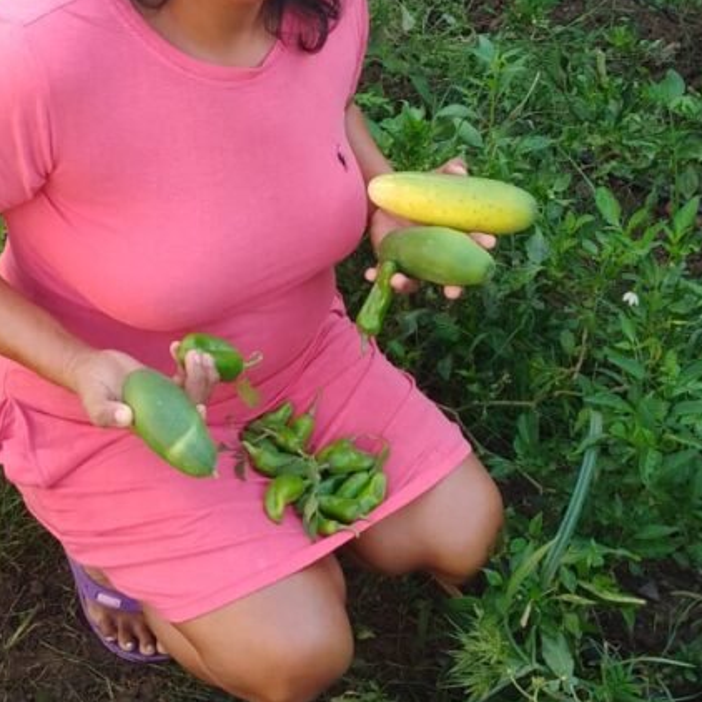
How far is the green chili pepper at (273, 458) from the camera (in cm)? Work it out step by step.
Edge pixels: (241, 442), (294, 472)
Actual span: about 9.7 cm
Apparent span = sqrt((294 - 241)^2 + (472 - 442)^2) = 61 px
Focal length: about 1510 px
Distance from the camera = focal length * actual span / apparent span = 1510 * 9.7 / 61 = 240.1 cm
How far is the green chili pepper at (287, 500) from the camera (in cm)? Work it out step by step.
Edge pixels: (281, 475), (281, 522)
Actual span: about 7.4 cm
Apparent span = 522 - 475 = 47 px
Distance from the camera = focal length * actual span / apparent span = 1510 * 7.4 / 47 = 237.7 cm
